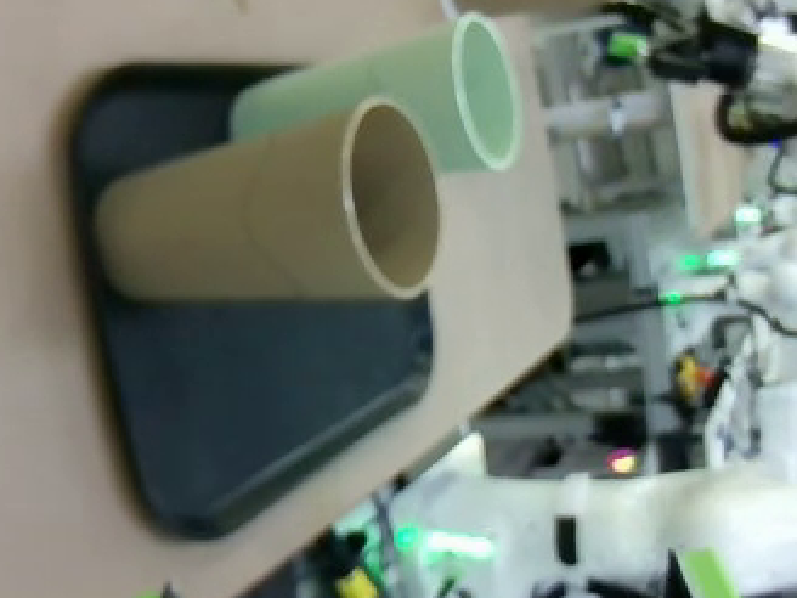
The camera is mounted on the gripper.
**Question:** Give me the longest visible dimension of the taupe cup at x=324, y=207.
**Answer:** I make the taupe cup at x=324, y=207 about 167 mm.

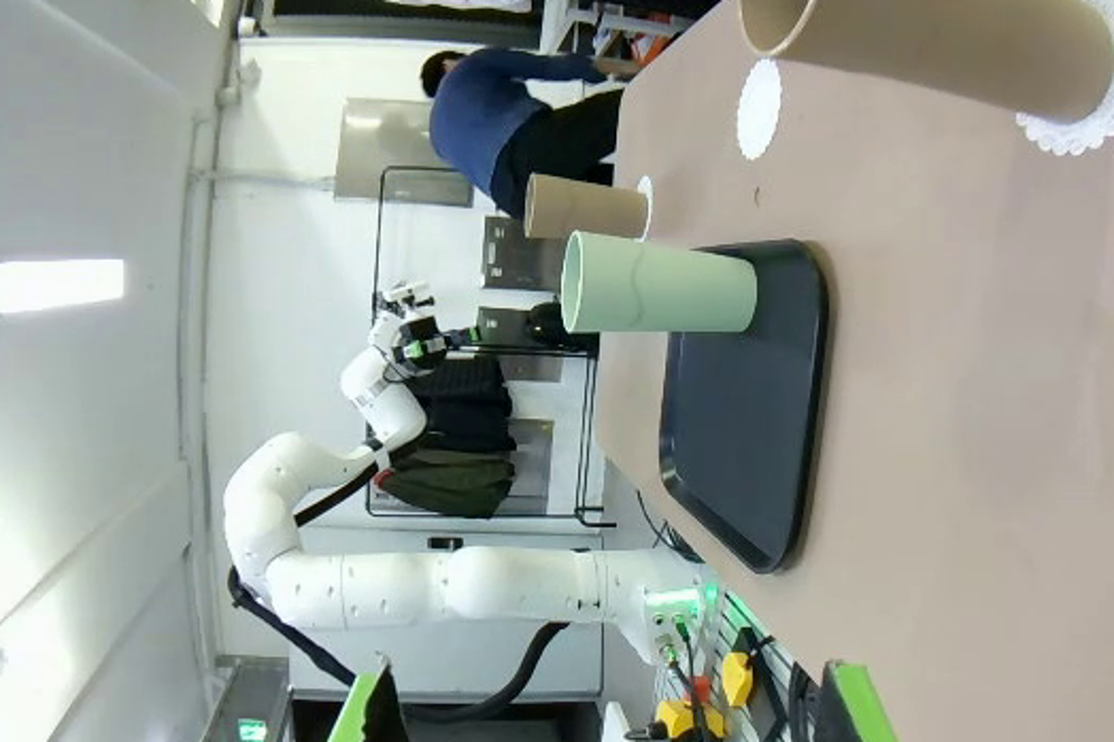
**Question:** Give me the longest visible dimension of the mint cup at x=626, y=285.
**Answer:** I make the mint cup at x=626, y=285 about 167 mm.

